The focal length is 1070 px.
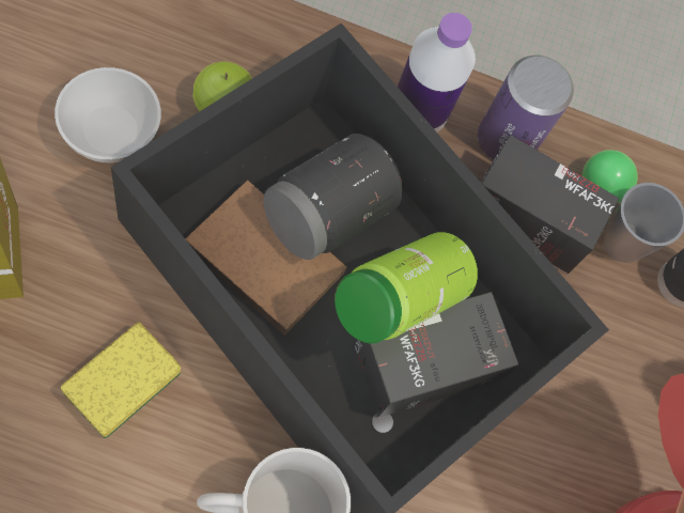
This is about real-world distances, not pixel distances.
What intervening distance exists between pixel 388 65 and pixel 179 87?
0.223 m

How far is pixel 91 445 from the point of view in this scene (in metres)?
0.963

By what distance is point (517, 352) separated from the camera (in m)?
1.048

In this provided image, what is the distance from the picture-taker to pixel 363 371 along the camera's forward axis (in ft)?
3.321

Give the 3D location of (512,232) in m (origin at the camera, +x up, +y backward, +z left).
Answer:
(0.022, -0.962, -0.154)

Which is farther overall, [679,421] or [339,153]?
[339,153]

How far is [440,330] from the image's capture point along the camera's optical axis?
97.5cm

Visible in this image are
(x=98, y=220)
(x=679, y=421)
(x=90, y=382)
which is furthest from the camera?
(x=98, y=220)

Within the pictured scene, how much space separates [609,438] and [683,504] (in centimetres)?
25.0

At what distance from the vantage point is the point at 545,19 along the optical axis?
2.329m

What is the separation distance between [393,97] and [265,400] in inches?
11.97

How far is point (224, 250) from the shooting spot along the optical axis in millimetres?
1019

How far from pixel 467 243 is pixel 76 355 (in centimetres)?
38.5

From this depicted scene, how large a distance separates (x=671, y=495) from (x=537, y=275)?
24.4cm

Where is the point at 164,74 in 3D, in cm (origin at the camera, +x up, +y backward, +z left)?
(18.7, -110.2, 18.3)

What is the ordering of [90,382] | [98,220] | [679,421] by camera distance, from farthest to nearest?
[98,220]
[90,382]
[679,421]

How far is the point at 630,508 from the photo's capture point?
0.979 metres

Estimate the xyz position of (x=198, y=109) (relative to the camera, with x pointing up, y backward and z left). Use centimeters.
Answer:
(14.6, -106.6, 14.3)

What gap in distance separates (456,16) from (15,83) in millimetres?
444

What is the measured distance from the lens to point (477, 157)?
1.121 m

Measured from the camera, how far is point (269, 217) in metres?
1.013
